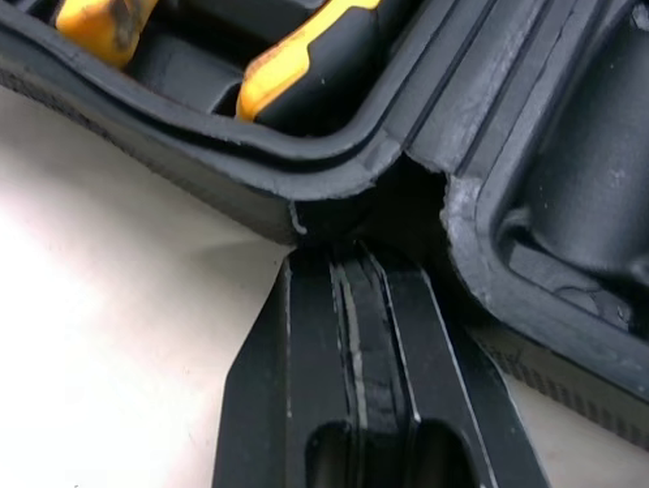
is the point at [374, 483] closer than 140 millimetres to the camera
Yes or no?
yes
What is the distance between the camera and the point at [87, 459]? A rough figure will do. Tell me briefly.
Around 82 millimetres.
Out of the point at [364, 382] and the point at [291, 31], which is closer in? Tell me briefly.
Closer: the point at [364, 382]
